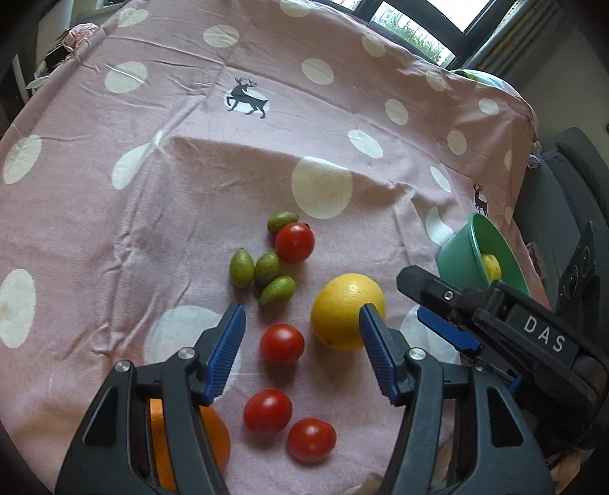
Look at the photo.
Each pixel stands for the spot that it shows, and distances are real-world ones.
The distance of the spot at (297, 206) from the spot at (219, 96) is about 20.4 centimetres.
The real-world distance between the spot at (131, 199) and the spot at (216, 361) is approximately 13.0 centimetres.
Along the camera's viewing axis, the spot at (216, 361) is 7.4 centimetres out.
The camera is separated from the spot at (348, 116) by 36.8 centimetres.
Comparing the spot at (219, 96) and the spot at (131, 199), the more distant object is the spot at (219, 96).
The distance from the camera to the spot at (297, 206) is 21.6 centimetres.
